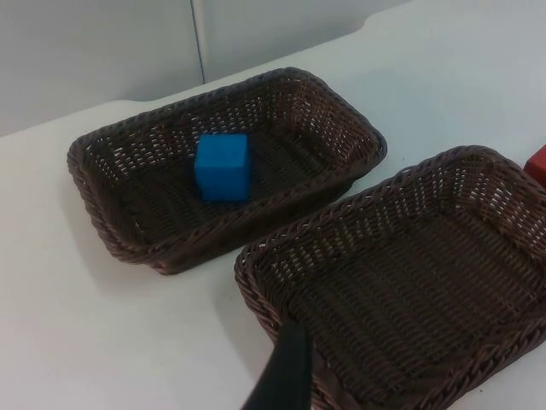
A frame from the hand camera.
excess range of the surface at column 334, row 74 relative to the surface at column 159, row 223 ... 20.6 centimeters
closer: the surface at column 345, row 273 or the surface at column 391, row 376 ... the surface at column 391, row 376
lens-to-surface at column 49, row 38 distance ... 61.6 centimeters
farther of the surface at column 62, row 25 and the surface at column 294, row 381 ... the surface at column 62, row 25
the surface at column 49, row 38 ↔ the surface at column 391, row 376 distance ... 52.6 centimeters
